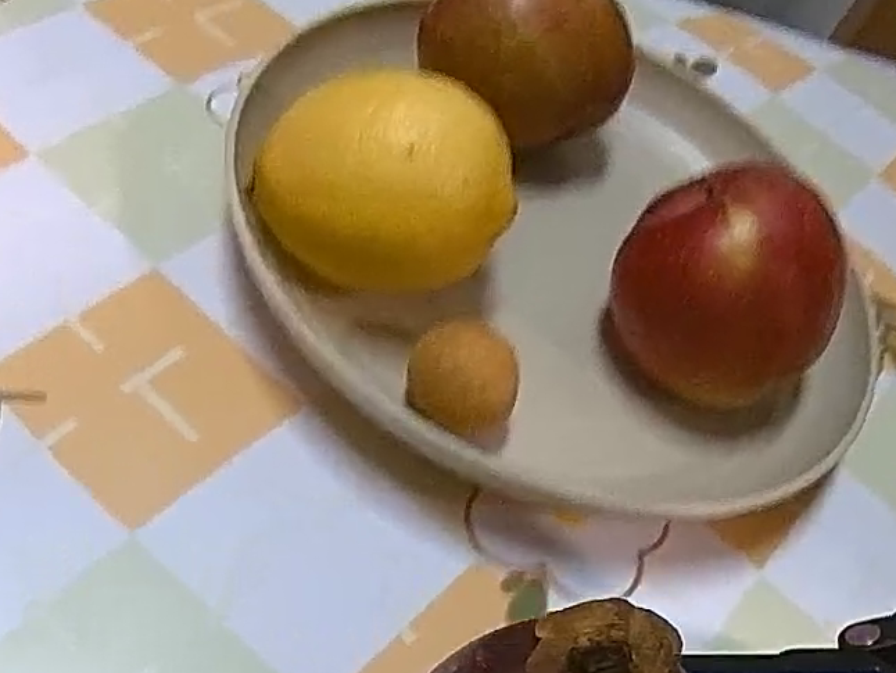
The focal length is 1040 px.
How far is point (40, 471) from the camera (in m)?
0.203
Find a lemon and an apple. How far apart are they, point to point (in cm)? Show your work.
Lemon: pixel (383, 176), depth ≈ 21.8 cm
Apple: pixel (730, 282), depth ≈ 24.4 cm
Offset across the image ≈ 8.2 cm
Depth offset = 24.4 - 21.8 = 2.6 cm
Total distance = sqrt(offset across the image^2 + depth offset^2) = sqrt(8.2^2 + 2.6^2) = 8.6 cm
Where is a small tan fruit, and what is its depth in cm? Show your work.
Pixel: (459, 383)
Edges: (412, 349), (515, 401)
Span in the image = sqrt((515 - 412)^2 + (401 - 349)^2) = 115 px
Real span ≈ 2.6 cm
Depth = focal length * real span / span in the image = 1040 * 2.6 / 115 = 23.5 cm
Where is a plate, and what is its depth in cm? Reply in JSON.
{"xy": [591, 439], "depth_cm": 26.4}
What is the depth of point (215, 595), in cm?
20.7
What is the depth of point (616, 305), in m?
0.265
